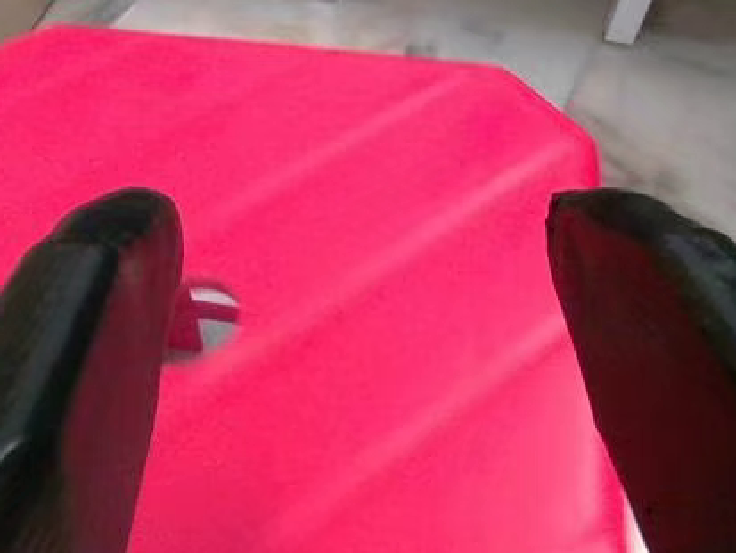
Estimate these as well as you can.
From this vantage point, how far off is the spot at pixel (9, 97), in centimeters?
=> 26.7cm
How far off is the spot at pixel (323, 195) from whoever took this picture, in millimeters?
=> 240mm
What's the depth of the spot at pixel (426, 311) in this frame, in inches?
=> 8.5in
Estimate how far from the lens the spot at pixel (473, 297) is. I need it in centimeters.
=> 21.9cm
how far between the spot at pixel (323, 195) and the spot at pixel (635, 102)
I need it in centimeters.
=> 72.6cm
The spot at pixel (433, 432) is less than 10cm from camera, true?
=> Nope
